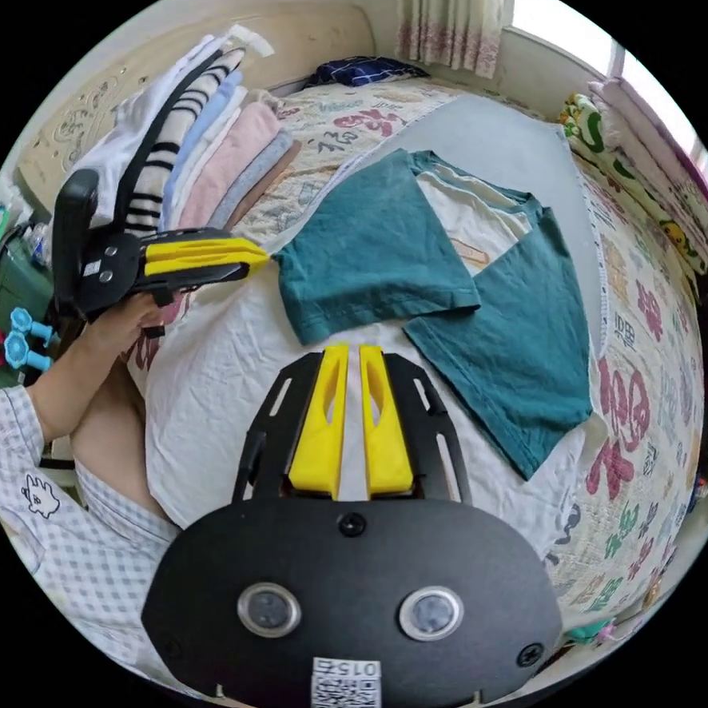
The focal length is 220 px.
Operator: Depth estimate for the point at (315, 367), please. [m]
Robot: Measured from the camera, the point at (315, 367) is 0.100 m away.
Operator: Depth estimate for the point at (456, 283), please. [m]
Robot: Measured from the camera, the point at (456, 283) is 0.250 m away.
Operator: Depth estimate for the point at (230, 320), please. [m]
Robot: Measured from the camera, the point at (230, 320) is 0.278 m away.
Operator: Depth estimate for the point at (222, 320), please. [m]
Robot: Measured from the camera, the point at (222, 320) is 0.281 m away.
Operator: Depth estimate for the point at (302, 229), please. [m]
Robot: Measured from the camera, the point at (302, 229) is 0.288 m away.
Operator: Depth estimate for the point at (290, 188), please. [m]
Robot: Measured from the camera, the point at (290, 188) is 0.379 m away.
